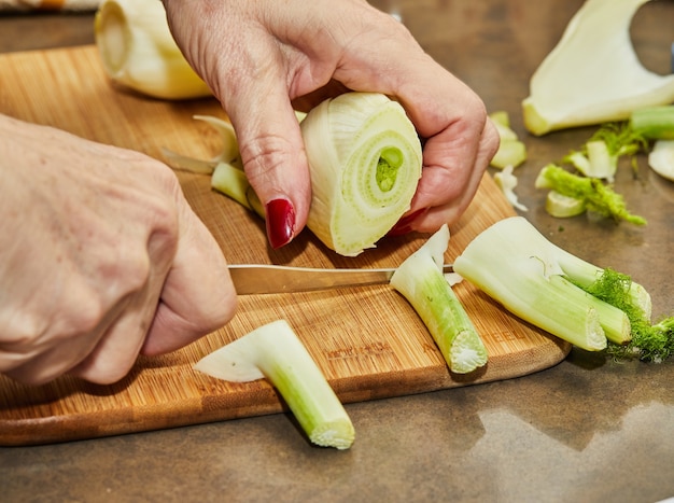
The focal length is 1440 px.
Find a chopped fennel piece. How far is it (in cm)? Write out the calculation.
Position in the image: (545, 285)
Endpoints: (472, 242), (629, 333)
Size in the image = sqrt((629 - 472)^2 + (333 - 242)^2) = 181 px
Physical size: about 8.0 cm
Distance from the camera = focal length * physical size / size in the image = 1440 * 8.0 / 181 = 63.6 cm
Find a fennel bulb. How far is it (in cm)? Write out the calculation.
Position in the image: (359, 168)
Endpoints: (350, 254), (367, 93)
Size in the image = sqrt((367 - 350)^2 + (254 - 93)^2) = 162 px
Physical size: about 7.3 cm
Distance from the camera = focal length * physical size / size in the image = 1440 * 7.3 / 162 = 64.9 cm
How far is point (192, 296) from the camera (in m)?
0.58
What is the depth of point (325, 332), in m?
0.63
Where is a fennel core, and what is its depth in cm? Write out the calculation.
Position in the image: (388, 168)
Endpoints: (381, 191), (393, 148)
Size in the image = sqrt((393 - 381)^2 + (191 - 148)^2) = 45 px
Physical size: about 2.0 cm
Distance from the camera = focal length * physical size / size in the image = 1440 * 2.0 / 45 = 64.0 cm
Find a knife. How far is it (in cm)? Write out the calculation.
Position in the image: (303, 279)
Endpoints: (232, 279), (451, 270)
Size in the image = sqrt((451 - 232)^2 + (279 - 270)^2) = 219 px
Physical size: about 9.9 cm
Distance from the camera = focal length * physical size / size in the image = 1440 * 9.9 / 219 = 65.1 cm
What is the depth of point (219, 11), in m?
0.68
